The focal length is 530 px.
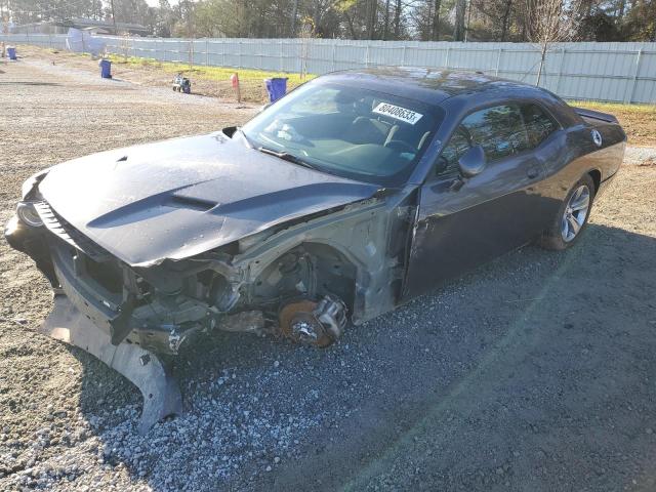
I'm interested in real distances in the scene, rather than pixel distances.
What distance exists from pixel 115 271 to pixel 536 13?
20.6 metres

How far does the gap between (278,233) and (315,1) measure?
161 feet

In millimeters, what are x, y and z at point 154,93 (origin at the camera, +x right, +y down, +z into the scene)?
(-6600, -5782, 20062)

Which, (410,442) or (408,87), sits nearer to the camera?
(410,442)

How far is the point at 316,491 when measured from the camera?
94.9 inches

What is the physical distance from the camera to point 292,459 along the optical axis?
2.59 meters

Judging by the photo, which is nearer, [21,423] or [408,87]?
[21,423]

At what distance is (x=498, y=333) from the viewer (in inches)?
150

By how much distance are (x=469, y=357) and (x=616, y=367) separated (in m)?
0.96

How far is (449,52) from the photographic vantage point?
76.1ft

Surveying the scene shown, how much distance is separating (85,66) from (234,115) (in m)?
25.2

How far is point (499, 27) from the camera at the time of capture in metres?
38.9

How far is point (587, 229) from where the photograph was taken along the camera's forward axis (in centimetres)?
602

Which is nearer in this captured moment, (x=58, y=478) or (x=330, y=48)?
(x=58, y=478)

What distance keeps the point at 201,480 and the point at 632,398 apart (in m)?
2.53

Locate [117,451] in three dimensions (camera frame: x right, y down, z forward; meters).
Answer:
(-1.01, 0.99, 2.54)

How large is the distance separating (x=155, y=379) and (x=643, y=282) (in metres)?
4.20

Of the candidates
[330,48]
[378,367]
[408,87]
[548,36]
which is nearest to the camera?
[378,367]

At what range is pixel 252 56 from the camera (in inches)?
1350

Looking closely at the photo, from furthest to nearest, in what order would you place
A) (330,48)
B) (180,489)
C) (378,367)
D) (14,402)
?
(330,48) → (378,367) → (14,402) → (180,489)

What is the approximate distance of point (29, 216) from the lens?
3.10 metres

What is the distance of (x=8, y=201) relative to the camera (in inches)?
234

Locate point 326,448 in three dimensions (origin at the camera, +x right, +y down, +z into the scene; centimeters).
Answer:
(-1, 103, 268)
